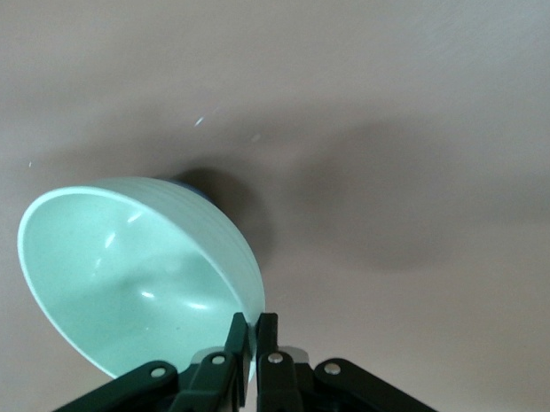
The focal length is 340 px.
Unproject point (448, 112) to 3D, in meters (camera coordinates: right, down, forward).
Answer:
(0.133, -0.072, 0.261)

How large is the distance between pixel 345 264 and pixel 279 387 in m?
0.244

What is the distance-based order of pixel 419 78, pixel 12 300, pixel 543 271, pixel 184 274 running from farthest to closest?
pixel 12 300
pixel 543 271
pixel 419 78
pixel 184 274

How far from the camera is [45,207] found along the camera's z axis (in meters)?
0.158

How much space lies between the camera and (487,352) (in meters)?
0.322

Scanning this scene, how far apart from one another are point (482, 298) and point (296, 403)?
0.936 feet

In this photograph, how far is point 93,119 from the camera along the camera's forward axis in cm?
35.6

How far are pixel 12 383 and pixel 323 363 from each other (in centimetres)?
66.4

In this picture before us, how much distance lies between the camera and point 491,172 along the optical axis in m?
0.267

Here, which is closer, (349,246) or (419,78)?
(419,78)

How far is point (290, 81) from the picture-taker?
287 mm

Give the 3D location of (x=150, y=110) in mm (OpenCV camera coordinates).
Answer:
(-121, -93, 334)

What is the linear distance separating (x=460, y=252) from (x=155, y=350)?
0.838 ft

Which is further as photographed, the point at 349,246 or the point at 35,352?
the point at 35,352

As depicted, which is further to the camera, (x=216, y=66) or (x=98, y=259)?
(x=216, y=66)

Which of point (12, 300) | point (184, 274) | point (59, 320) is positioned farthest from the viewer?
point (12, 300)

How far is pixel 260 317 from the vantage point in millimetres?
154

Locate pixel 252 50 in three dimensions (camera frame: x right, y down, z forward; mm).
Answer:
(-19, -130, 287)

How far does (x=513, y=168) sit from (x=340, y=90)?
14.8cm

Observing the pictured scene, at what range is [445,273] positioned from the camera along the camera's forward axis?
30.7 cm

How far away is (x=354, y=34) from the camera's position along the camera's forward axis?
26.1 centimetres

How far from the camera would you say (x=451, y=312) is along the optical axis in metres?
0.319

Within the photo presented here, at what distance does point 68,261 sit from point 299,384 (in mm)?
144
